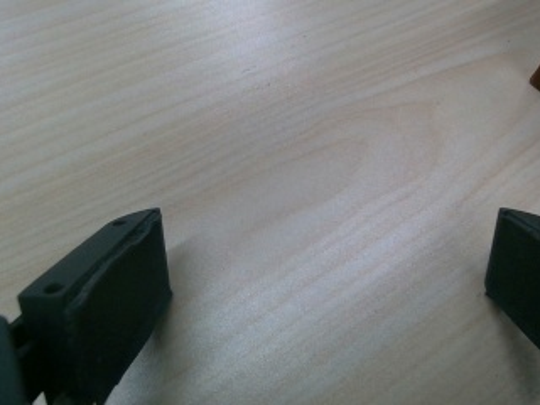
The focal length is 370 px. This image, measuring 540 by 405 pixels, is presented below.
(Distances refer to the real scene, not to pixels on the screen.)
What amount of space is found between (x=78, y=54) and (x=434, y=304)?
0.155 meters

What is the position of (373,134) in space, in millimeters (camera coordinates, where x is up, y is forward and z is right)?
(23, 122, 35)

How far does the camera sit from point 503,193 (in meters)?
0.110

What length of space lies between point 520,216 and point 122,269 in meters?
0.084

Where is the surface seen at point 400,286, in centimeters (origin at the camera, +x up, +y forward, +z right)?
(-2.3, 9.8, 3.6)

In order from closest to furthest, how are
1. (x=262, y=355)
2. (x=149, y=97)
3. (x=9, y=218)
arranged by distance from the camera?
(x=262, y=355)
(x=9, y=218)
(x=149, y=97)

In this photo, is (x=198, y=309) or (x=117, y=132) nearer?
(x=198, y=309)

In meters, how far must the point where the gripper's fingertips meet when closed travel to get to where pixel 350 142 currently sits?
0.030

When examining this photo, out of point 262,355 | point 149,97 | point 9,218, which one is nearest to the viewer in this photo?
point 262,355

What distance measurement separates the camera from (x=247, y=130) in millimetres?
126

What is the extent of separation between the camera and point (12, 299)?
0.102 meters

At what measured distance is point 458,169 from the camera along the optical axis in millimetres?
114

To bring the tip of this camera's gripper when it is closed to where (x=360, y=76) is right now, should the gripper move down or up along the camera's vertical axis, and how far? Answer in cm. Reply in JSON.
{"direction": "up", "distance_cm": 5.4}

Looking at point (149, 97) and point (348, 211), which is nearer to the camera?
point (348, 211)

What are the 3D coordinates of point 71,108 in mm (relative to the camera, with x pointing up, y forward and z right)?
(34, 133, -71)

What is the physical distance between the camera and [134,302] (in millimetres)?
72

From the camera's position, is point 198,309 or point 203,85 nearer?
point 198,309

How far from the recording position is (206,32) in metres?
0.150

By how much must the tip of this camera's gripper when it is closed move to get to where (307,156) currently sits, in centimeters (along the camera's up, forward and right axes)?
(2.2, 0.8, -0.4)

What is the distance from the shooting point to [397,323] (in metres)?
0.094

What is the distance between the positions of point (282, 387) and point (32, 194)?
0.095 metres

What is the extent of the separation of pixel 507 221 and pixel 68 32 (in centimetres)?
17.1

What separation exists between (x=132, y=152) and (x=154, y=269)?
57mm

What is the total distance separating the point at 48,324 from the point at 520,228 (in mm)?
90

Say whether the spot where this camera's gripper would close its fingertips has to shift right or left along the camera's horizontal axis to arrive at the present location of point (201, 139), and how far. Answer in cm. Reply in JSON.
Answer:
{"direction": "left", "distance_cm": 3.9}

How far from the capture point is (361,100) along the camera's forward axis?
0.425ft

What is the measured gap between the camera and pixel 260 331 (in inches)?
3.72
